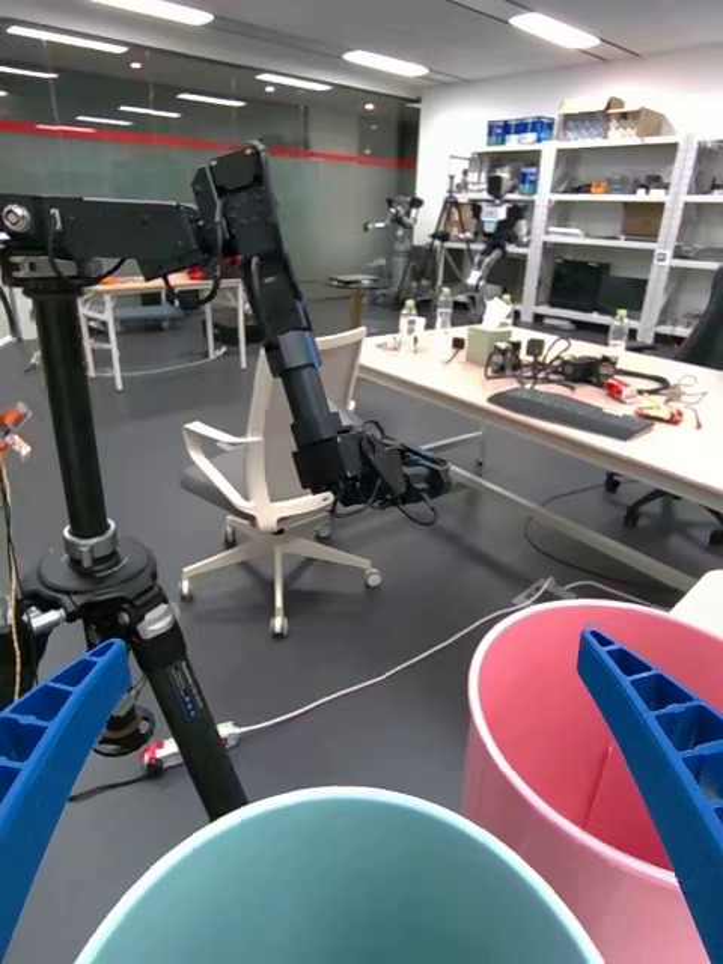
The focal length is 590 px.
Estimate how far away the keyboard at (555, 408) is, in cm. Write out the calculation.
Physical size ≈ 43.3 cm
Edge pixels: (495, 393), (646, 431)
Size in the image = √((646 - 495)² + (431 - 393)²) = 156 px
Distance = focal length × physical size / size in the image = 590 × 43.3 / 156 = 163.8 cm
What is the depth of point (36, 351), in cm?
517.0
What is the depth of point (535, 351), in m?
2.198
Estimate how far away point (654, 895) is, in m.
0.203
